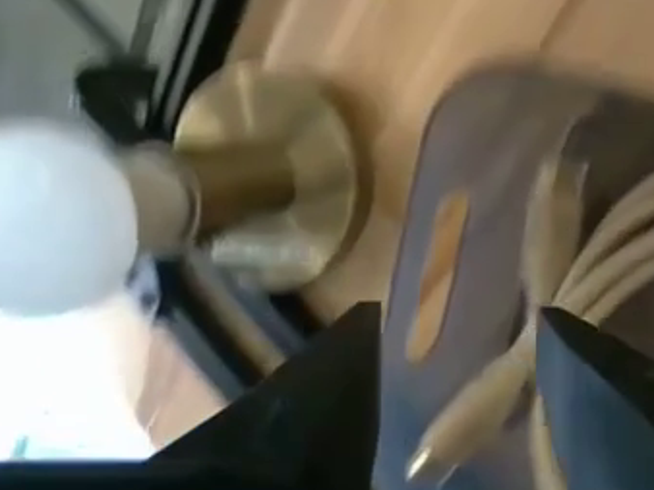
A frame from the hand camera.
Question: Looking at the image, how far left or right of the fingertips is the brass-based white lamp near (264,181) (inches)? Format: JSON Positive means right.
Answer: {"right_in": -2.7}

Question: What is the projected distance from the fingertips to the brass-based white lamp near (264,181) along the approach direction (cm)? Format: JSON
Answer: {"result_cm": 16.1}

